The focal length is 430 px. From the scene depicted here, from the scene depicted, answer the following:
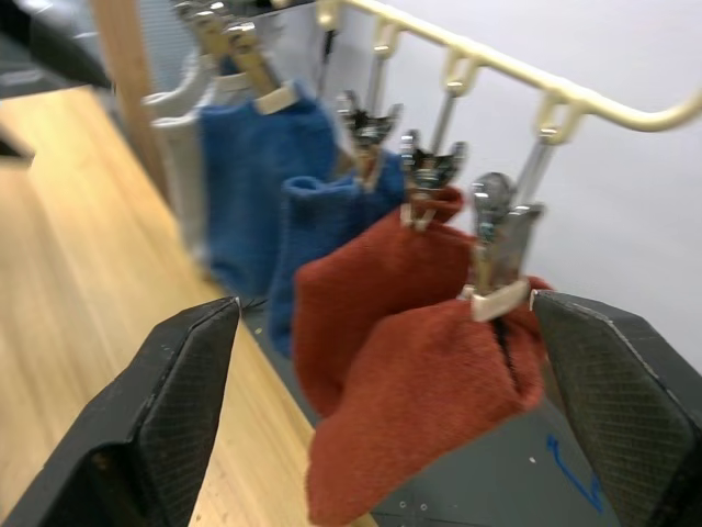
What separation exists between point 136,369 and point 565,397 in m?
0.08

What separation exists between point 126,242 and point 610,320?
0.45m

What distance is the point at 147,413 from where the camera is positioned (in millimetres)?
61

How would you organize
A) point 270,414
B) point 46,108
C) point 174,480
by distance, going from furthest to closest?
point 46,108
point 270,414
point 174,480

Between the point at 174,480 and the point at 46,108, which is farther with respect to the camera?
the point at 46,108

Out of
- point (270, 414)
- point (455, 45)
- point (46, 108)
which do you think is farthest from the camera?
point (46, 108)

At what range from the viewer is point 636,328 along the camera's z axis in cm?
7.5

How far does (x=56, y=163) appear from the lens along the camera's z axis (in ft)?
1.67

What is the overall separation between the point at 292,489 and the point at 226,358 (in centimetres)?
24.6

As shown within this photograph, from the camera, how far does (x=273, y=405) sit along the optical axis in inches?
13.12

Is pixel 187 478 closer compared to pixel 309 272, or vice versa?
pixel 187 478

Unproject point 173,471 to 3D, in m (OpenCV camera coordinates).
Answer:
(-0.028, 0.033, 0.067)

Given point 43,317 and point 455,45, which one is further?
point 43,317

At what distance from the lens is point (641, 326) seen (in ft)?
0.25

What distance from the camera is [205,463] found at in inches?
3.19

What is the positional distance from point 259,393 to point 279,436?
1.48 inches

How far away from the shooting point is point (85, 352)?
34.6 cm

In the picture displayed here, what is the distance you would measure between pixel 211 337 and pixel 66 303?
0.37 m

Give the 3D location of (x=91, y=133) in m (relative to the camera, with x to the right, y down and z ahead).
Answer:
(-0.343, -0.168, 0.559)

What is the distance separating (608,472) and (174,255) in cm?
41.3

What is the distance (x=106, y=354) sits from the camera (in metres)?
0.35

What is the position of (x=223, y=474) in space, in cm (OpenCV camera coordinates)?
(-9.0, 15.0, 29.8)

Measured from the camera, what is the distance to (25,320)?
361 millimetres
